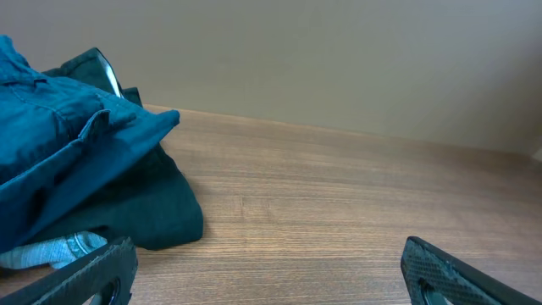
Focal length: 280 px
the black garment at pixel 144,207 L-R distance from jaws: 122 millimetres to the left
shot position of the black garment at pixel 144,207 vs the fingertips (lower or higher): higher
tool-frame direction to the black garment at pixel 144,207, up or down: down
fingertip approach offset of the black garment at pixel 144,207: 142 millimetres
